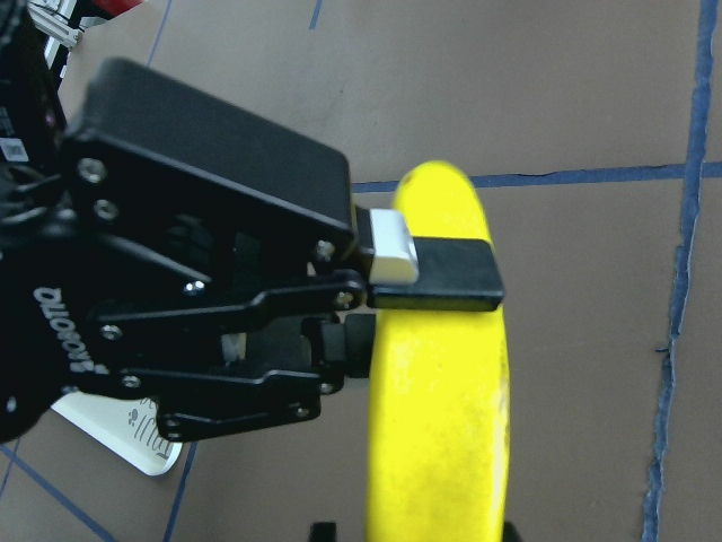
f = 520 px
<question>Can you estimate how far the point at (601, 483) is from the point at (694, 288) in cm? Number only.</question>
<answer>12.3</answer>
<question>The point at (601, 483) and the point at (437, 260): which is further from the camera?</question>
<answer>point at (601, 483)</answer>
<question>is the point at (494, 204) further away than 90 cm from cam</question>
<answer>No.</answer>
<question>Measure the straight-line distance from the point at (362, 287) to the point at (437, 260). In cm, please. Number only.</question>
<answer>2.4</answer>
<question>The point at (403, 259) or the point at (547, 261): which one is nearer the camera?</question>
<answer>point at (403, 259)</answer>
